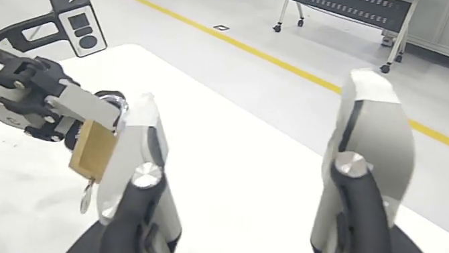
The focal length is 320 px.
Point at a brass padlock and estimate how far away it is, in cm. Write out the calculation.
Location: (94, 146)
Edges: (82, 176), (103, 125)
Size in the image = sqrt((103 - 82)^2 + (176 - 125)^2) = 55 px
Physical size: about 4.1 cm
Distance from the camera = focal length * physical size / size in the image = 320 * 4.1 / 55 = 23.9 cm
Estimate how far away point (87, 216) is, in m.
0.376
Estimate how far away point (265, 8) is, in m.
3.972
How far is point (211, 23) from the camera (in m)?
3.218
